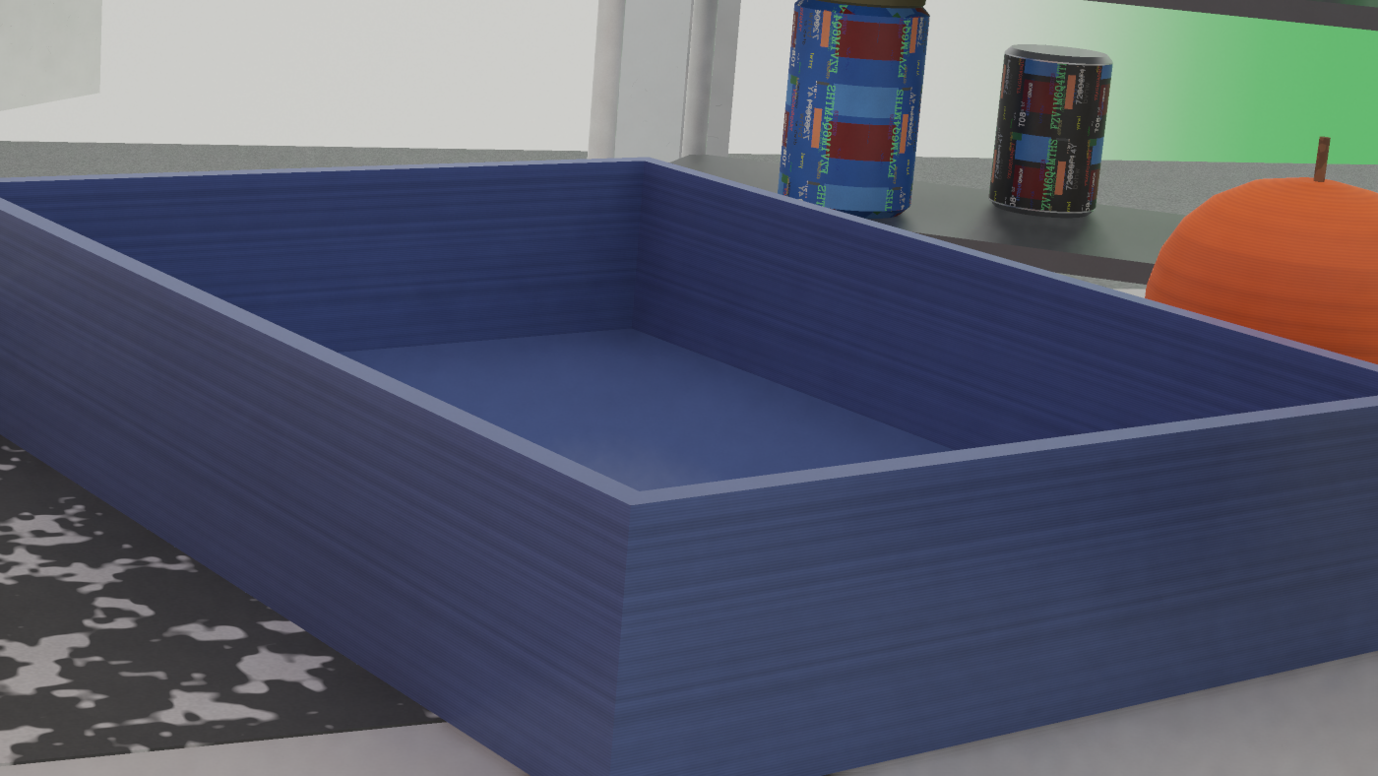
[request] Between the surface at (1264, 659) and the surface at (797, 540), which is at greater depth? Use a full sentence.
[reply] Checking the surface at (1264, 659) against the surface at (797, 540), the farther from the camera turns out to be the surface at (1264, 659).
[request] Give me the depth of the surface at (940, 635). Roughly is fine. Use a full sentence.
[reply] The z-distance from the camera to the surface at (940, 635) is 39 cm.
[request] Give the depth of the surface at (1149, 751) relative to the camera. Roughly is fine. Use a full sentence.
[reply] From the lens, the surface at (1149, 751) is about 41 cm away.
[request] Guess how far the surface at (834, 350) is from the lens. Roughly is fine. Use a full sentence.
[reply] In this image, the depth of the surface at (834, 350) is roughly 60 cm.
